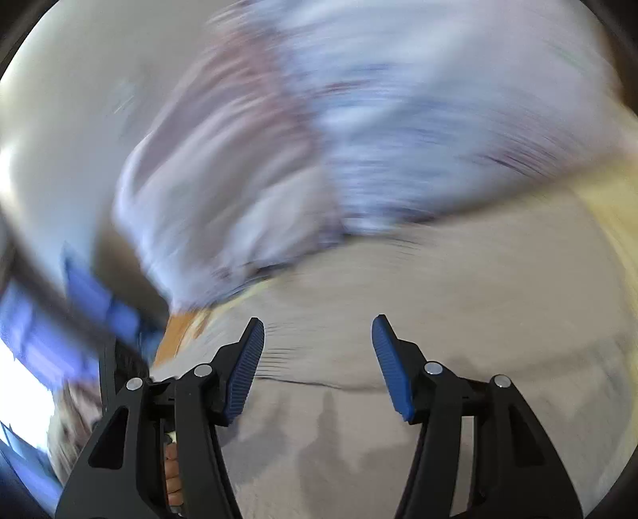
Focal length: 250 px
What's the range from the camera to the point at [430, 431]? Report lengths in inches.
1.9 in.
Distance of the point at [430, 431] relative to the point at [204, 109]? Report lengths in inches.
14.6 in.
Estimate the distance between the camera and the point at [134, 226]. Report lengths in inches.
15.1 in.
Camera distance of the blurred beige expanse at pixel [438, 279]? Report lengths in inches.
7.8 in.
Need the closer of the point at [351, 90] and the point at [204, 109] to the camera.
The point at [351, 90].
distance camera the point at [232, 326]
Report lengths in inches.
14.0 in.
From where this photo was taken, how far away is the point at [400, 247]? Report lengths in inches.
9.8 in.
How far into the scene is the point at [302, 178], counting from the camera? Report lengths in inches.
11.8 in.
